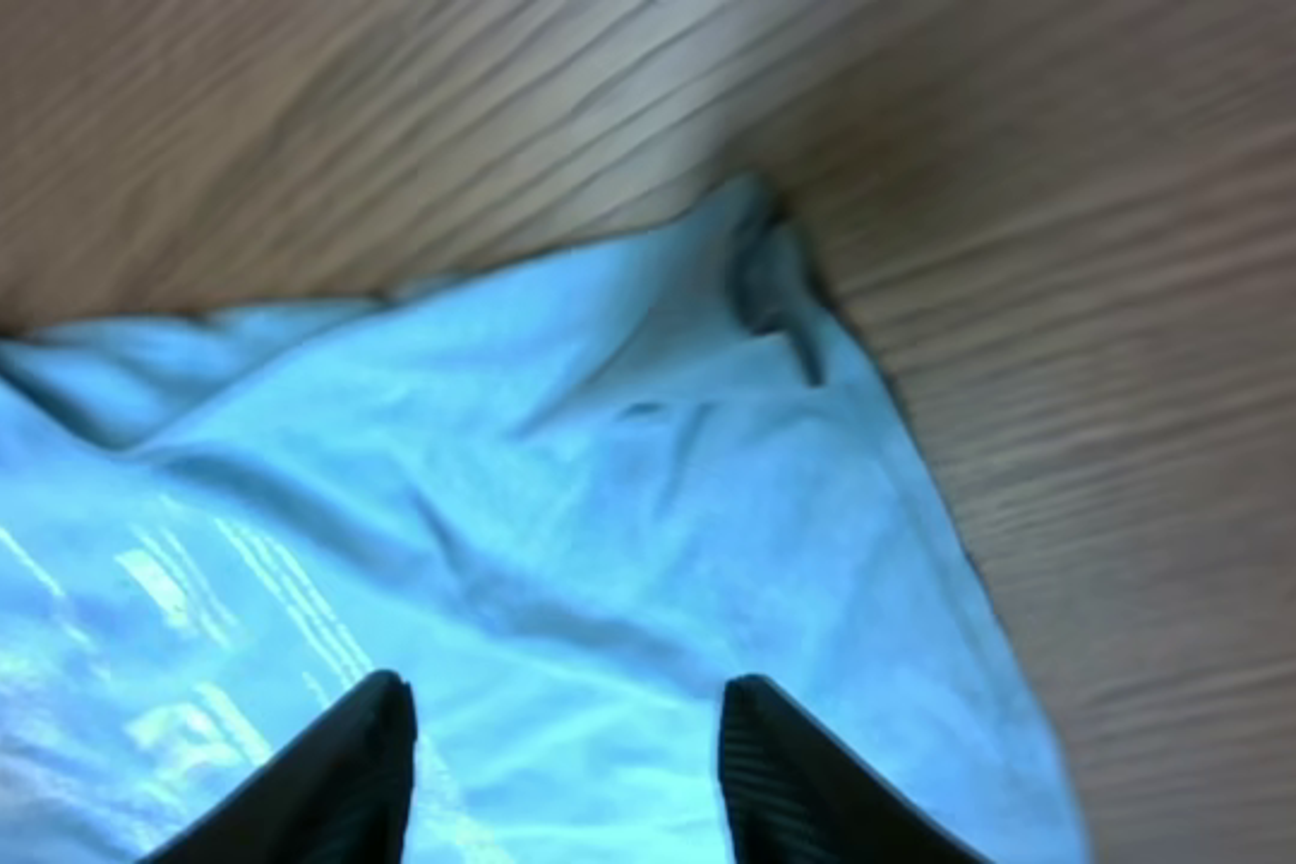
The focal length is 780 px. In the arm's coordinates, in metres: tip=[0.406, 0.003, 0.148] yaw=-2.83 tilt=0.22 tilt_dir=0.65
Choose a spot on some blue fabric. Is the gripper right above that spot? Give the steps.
Blue fabric: pixel (548, 488)
Spot straight below the gripper: (677, 304)
Error right in the picture ≈ -0.040 m
Error up in the picture ≈ -0.071 m
Picture right, in the arm's axes = (cos(yaw), sin(yaw)) = (cos(-2.83), sin(-2.83)) = (-0.952, -0.307)
Picture up, in the arm's axes = (-sin(yaw), cos(yaw)) = (0.307, -0.952)
Move = error right · picture right + error up · picture up = -0.040 · (-0.952, -0.307) + (-0.071) · (0.307, -0.952) = (0.016, 0.080) m
Goal = tip + move = (0.406, 0.003) + (0.016, 0.080) = (0.422, 0.083) m
Distance to move = √(0.016² + 0.080²) = 0.082 m
Lined up (within 0.02 m)? 0.082 ≥ 0.02, so no
